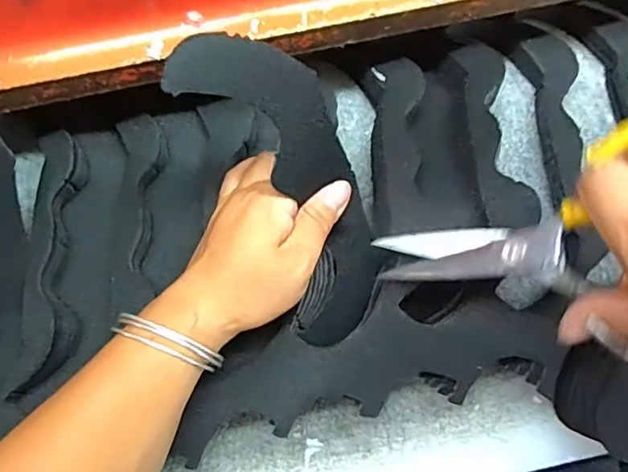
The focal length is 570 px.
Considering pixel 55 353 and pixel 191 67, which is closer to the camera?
pixel 191 67

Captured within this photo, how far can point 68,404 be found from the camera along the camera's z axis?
292 millimetres

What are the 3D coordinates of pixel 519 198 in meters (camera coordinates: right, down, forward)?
(0.123, -0.022, 0.340)

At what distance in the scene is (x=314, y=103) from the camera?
12.03 inches

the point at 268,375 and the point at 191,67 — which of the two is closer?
the point at 191,67

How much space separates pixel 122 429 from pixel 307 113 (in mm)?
192

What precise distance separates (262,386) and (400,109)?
0.204 meters

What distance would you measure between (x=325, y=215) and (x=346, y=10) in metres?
0.129

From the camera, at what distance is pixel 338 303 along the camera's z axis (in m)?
0.369

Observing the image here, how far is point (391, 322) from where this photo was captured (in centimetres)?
34.2

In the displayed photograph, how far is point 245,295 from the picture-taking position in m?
0.317

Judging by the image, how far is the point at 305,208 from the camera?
1.104ft

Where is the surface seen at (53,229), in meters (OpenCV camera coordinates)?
(-0.176, -0.004, 0.381)

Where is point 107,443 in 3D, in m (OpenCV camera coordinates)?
(-0.106, 0.106, 0.289)

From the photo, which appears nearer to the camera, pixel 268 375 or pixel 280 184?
pixel 280 184

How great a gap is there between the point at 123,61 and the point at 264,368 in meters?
0.206

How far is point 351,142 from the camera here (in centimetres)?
42.7

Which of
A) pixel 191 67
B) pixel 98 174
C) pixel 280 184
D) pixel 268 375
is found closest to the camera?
pixel 191 67

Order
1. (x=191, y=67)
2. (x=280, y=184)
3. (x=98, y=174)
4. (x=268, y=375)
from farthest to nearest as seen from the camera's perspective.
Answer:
1. (x=98, y=174)
2. (x=268, y=375)
3. (x=280, y=184)
4. (x=191, y=67)

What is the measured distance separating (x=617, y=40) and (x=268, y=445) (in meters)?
0.384

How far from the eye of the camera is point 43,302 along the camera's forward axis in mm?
363

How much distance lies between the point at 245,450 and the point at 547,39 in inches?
14.23

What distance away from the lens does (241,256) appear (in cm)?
31.8
